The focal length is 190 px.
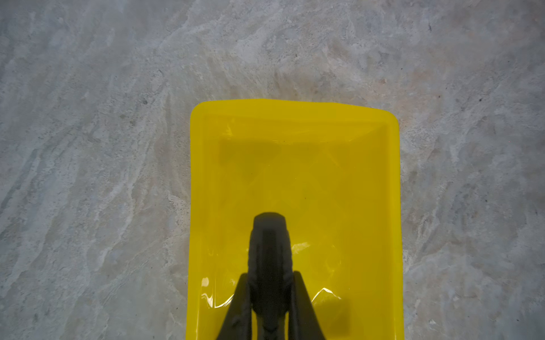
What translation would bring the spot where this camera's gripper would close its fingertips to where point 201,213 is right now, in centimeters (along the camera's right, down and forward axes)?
(-5.2, -2.1, 5.5)

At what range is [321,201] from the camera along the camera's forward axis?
22.9 cm

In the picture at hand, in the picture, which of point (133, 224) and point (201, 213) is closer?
point (201, 213)

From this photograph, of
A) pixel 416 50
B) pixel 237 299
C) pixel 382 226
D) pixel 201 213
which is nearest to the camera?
pixel 237 299

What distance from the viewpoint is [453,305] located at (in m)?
0.244

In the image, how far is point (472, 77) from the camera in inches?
10.41

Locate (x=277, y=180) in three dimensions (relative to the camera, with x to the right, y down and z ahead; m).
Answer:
(0.011, 0.009, 0.225)

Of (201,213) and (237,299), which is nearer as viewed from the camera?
(237,299)

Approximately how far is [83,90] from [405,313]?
17.94 inches

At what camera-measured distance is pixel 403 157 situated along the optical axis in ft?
0.815

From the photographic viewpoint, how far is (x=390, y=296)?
0.526 feet

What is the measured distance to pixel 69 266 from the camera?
0.204 meters

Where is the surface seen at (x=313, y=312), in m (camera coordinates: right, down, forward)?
(0.015, 0.045, 0.066)

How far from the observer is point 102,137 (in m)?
0.215

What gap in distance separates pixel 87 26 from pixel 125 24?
4.1cm

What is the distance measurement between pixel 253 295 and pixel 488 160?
36.2 centimetres

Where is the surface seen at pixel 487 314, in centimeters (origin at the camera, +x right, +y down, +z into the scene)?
(28.5, 17.2, 24.8)

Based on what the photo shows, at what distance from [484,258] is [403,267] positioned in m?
0.116

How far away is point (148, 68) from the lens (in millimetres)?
224

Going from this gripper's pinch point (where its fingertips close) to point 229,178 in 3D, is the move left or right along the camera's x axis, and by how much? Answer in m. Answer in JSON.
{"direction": "left", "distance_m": 0.044}

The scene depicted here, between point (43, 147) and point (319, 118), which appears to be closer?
point (319, 118)

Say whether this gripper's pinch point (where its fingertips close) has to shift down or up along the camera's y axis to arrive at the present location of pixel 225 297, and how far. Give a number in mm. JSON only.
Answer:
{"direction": "down", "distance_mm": 79}

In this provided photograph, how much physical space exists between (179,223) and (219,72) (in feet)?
0.571

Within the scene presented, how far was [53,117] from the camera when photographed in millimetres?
211

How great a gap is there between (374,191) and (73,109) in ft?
1.087

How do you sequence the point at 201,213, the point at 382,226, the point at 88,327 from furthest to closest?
1. the point at 88,327
2. the point at 382,226
3. the point at 201,213

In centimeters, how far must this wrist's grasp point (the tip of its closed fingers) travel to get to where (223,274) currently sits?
14.0
